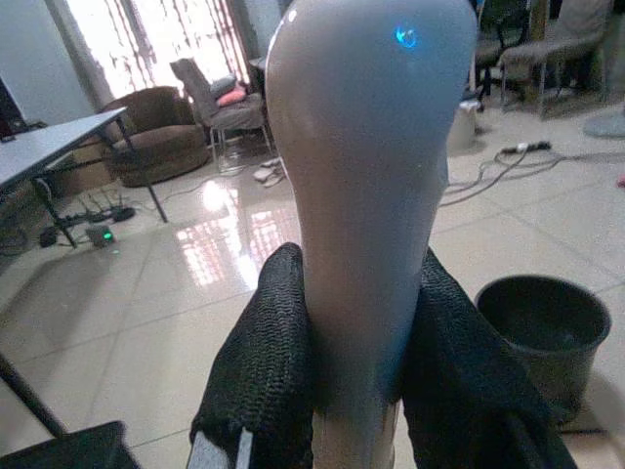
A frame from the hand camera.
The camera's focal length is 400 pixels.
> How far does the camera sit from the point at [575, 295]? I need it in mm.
849 mm
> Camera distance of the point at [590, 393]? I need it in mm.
886 mm
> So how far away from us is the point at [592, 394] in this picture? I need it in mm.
884 mm
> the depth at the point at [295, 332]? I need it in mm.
60 mm
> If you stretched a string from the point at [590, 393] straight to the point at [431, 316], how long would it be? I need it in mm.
1071 mm
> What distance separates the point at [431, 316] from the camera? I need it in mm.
67 mm
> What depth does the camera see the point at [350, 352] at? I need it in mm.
67 mm
